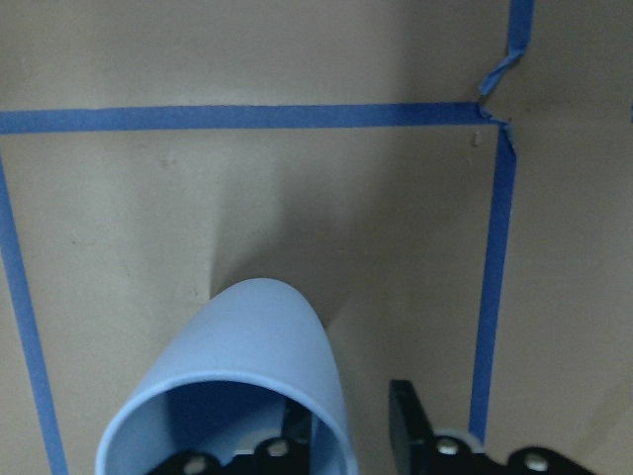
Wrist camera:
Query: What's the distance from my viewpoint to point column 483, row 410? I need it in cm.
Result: 25.2 cm
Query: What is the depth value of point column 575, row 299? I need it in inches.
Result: 9.2 in
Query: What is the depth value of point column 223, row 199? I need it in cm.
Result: 21.6 cm
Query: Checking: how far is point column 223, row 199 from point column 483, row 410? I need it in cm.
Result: 18.0 cm
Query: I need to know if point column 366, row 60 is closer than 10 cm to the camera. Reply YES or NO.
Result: NO
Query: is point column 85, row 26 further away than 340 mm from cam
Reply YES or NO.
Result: NO
